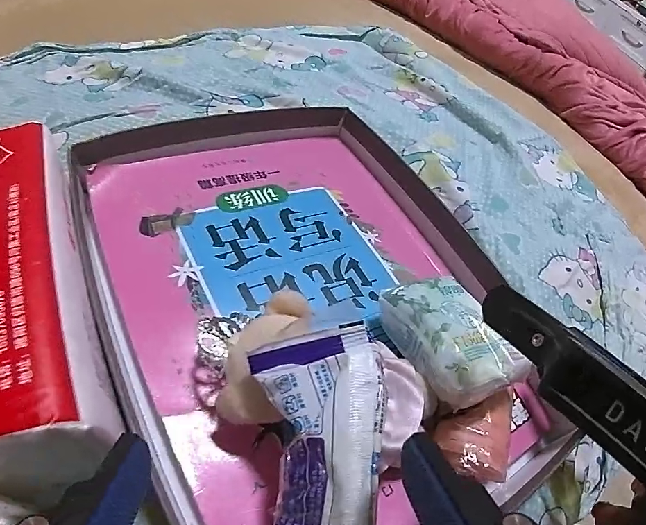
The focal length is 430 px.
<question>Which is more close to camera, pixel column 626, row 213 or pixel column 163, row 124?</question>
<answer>Pixel column 163, row 124</answer>
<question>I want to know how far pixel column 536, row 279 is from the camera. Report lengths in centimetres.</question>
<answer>Approximately 31.2 cm</answer>
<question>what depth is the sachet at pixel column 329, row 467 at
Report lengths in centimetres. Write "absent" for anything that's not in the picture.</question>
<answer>Approximately 13.1 cm</answer>
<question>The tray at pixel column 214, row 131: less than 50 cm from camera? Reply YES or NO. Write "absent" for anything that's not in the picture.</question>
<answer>YES</answer>
